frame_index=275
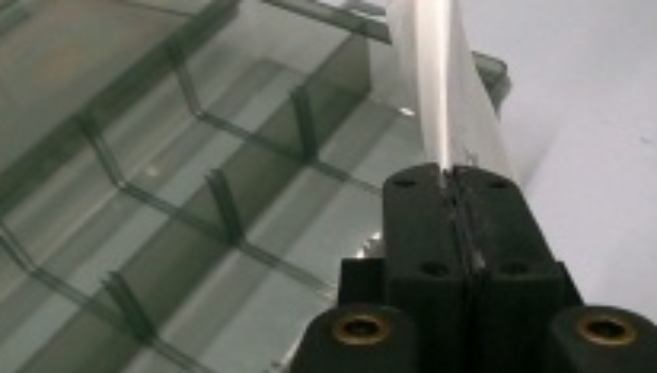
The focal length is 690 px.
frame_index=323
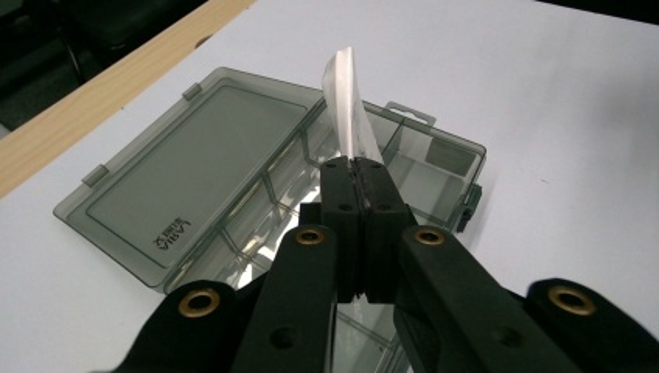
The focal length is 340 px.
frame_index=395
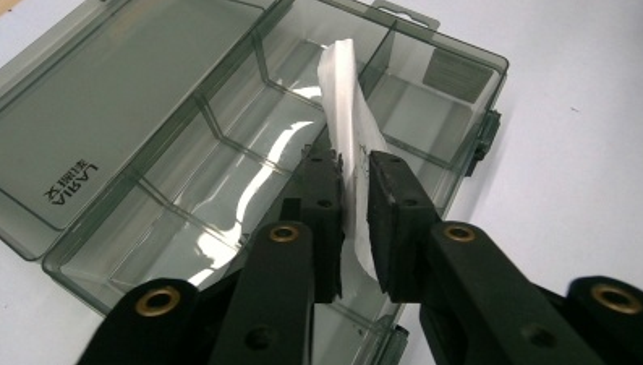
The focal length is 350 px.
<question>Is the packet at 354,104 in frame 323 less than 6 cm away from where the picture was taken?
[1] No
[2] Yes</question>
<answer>[1] No</answer>
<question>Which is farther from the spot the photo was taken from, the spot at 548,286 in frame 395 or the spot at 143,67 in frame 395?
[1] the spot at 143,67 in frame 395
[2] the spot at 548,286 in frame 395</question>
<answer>[1] the spot at 143,67 in frame 395</answer>
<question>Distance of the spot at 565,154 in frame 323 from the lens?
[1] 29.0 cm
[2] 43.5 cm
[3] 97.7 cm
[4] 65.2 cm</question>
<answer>[1] 29.0 cm</answer>
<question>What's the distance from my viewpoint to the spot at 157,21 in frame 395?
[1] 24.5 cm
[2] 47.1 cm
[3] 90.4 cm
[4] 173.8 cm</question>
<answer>[1] 24.5 cm</answer>
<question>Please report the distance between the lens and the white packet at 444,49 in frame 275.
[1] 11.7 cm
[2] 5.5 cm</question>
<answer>[1] 11.7 cm</answer>
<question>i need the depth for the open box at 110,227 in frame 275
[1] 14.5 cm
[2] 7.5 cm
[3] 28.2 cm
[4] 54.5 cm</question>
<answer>[3] 28.2 cm</answer>
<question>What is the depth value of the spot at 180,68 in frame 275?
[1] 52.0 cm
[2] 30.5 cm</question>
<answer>[2] 30.5 cm</answer>
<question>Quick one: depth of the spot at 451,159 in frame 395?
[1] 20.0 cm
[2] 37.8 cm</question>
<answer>[1] 20.0 cm</answer>
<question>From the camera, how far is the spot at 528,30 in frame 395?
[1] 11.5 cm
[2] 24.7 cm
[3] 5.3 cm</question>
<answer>[2] 24.7 cm</answer>
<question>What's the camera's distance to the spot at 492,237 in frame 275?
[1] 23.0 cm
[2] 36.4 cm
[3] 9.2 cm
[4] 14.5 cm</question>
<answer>[3] 9.2 cm</answer>
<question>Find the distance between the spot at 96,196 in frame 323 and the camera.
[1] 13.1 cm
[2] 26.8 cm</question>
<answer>[2] 26.8 cm</answer>
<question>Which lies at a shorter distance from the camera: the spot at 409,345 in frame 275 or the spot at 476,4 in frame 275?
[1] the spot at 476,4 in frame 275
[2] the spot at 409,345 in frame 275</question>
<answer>[2] the spot at 409,345 in frame 275</answer>
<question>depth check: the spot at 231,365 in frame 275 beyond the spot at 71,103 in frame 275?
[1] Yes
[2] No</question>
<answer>[2] No</answer>
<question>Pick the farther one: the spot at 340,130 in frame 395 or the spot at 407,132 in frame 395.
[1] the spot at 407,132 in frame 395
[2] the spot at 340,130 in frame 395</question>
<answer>[1] the spot at 407,132 in frame 395</answer>
